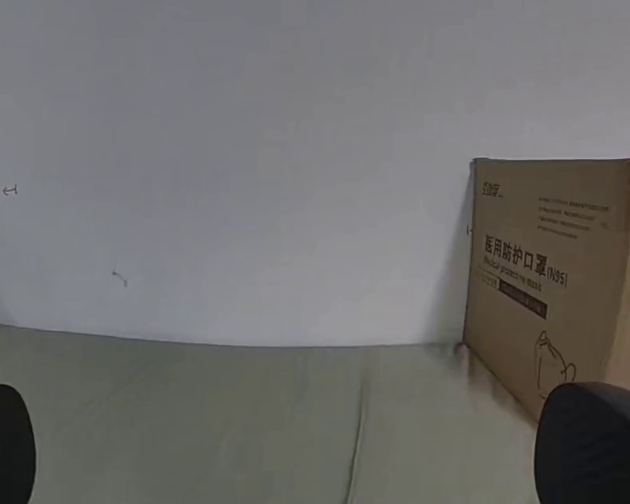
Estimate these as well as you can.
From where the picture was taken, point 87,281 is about 111.1 cm away.
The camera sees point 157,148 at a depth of 106.4 cm.
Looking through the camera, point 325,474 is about 65.5 cm away.
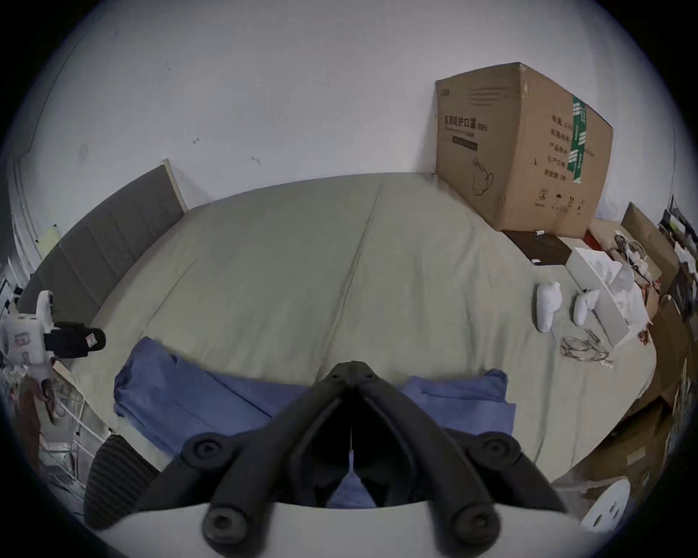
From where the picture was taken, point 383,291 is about 37.3 cm away.
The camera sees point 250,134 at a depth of 80.4 cm.
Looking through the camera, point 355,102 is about 72.7 cm away.
